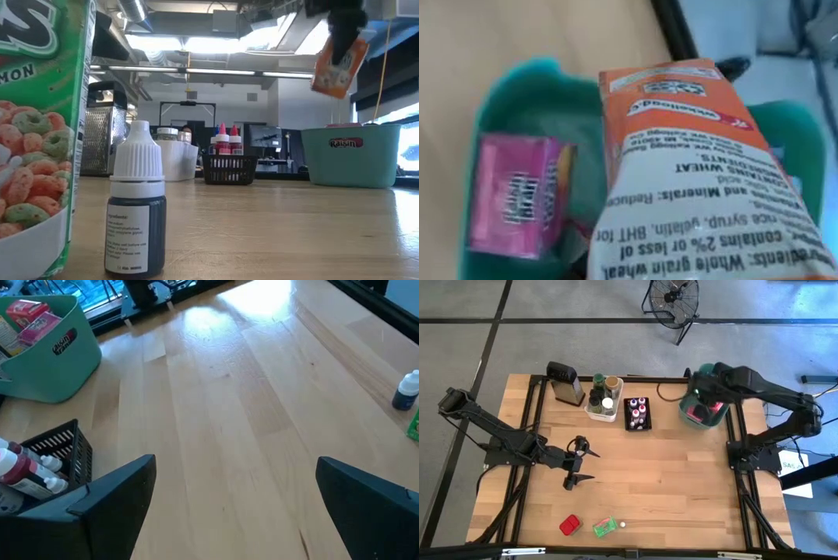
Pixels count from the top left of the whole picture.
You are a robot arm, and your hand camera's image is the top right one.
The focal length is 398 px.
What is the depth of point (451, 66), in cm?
31.2
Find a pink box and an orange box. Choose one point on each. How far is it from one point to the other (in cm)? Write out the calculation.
Pink box: pixel (519, 195), depth ≈ 22.6 cm
Orange box: pixel (714, 237), depth ≈ 6.6 cm
Offset across the image ≈ 8.2 cm
Depth offset = 22.6 − 6.6 = 16.0 cm
Total distance = √(offset across the image² + depth offset²) = √(8.2² + 16.0²) = 18.0 cm
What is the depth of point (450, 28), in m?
0.310
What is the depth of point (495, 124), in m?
0.329
